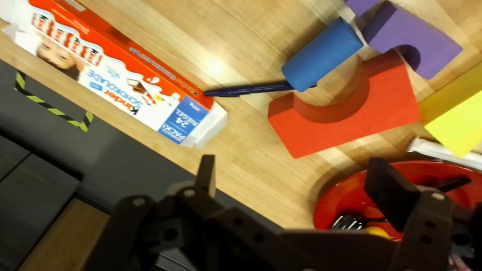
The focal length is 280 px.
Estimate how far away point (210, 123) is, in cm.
37.2
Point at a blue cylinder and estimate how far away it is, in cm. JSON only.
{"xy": [322, 55], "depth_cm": 27.3}
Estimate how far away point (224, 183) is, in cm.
47.1
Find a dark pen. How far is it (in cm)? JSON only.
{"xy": [248, 89], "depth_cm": 34.3}
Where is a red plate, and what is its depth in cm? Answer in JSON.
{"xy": [322, 207], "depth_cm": 43.2}
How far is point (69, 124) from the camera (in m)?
1.714
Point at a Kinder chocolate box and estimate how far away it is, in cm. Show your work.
Position in the image: (113, 78)
Opposite edges: (93, 92), (127, 37)
Size in pixels = √((127 − 93)² + (92 − 37)²) = 65 px
True size ≈ 8.1 cm
Distance = focal length × true size / size in pixels = 280 × 8.1 / 65 = 34.9 cm
